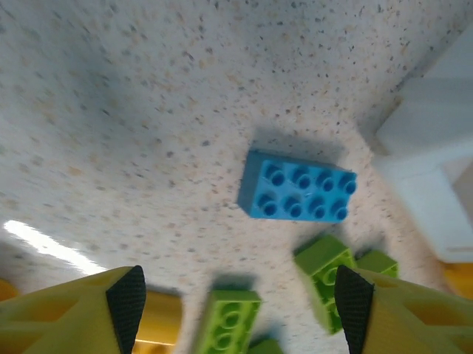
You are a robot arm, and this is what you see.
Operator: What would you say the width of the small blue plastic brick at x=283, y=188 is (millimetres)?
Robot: The width across the small blue plastic brick at x=283, y=188 works out to 32 mm.
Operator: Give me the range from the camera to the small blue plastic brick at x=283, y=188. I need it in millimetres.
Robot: Measured from the camera, the small blue plastic brick at x=283, y=188 is 149 mm away.
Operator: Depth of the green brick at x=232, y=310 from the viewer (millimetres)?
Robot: The camera is separated from the green brick at x=232, y=310 by 171 mm.
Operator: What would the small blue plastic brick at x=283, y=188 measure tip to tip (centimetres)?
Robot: The physical length of the small blue plastic brick at x=283, y=188 comes to roughly 6.4 cm.
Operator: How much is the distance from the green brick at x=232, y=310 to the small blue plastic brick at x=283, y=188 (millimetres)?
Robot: Taking depth into account, the green brick at x=232, y=310 and the small blue plastic brick at x=283, y=188 are 81 mm apart.
